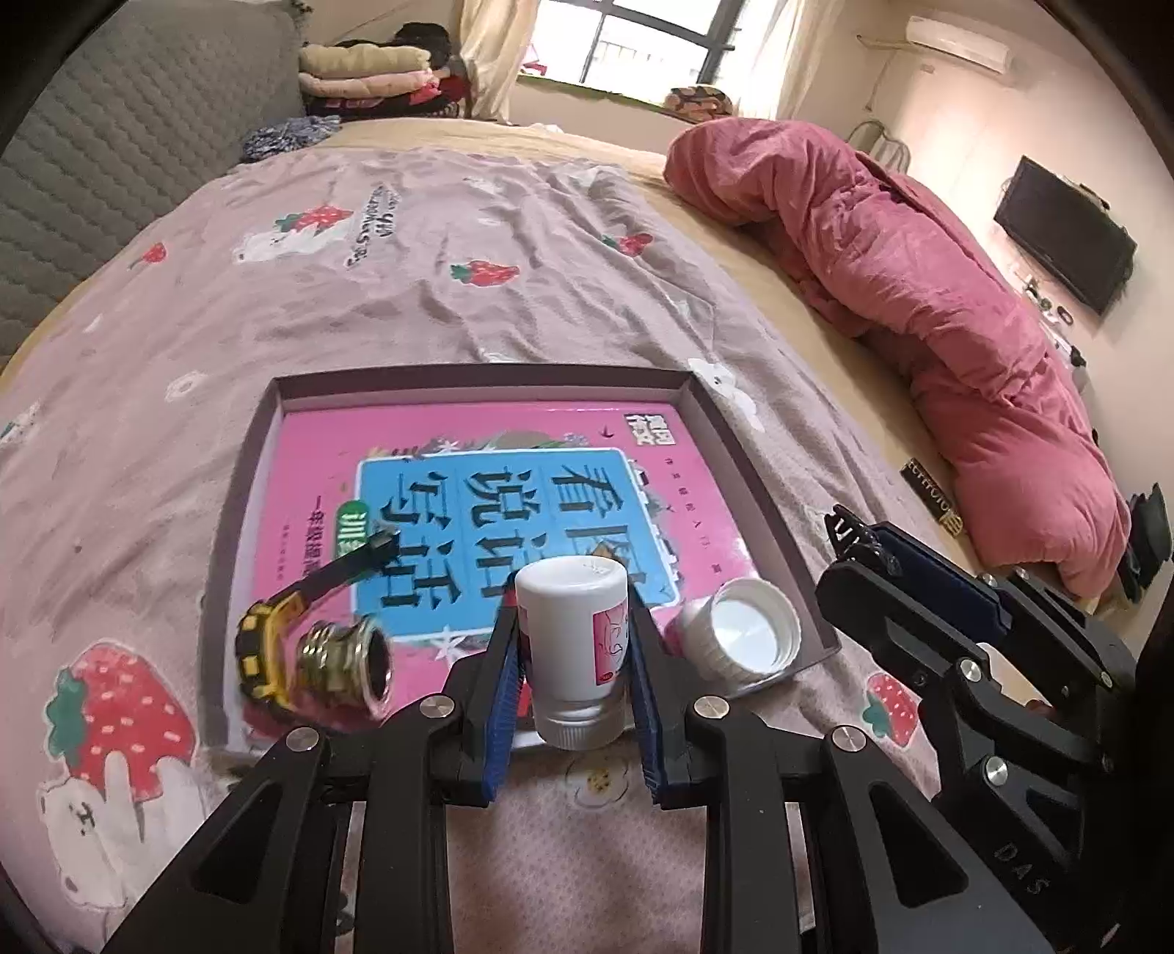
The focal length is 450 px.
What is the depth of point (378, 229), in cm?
42.6
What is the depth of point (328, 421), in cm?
25.7
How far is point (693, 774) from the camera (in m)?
0.066
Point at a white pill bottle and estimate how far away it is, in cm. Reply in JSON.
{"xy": [572, 601], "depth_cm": 9.6}
